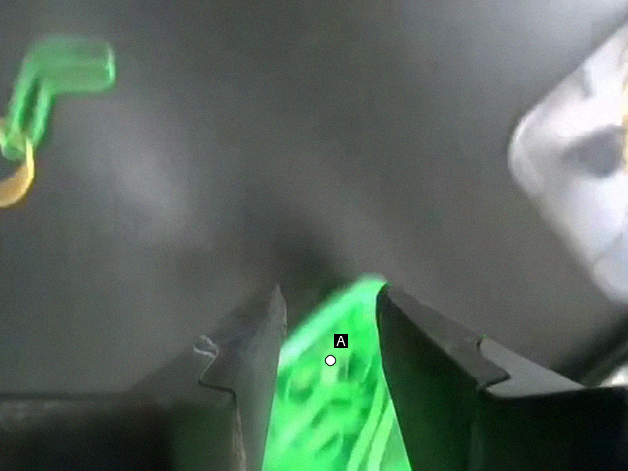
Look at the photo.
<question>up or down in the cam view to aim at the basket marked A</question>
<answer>It has to go down to point at the basket marked A.</answer>
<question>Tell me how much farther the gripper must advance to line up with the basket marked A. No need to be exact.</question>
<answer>About 100 millimeters, forward only.</answer>
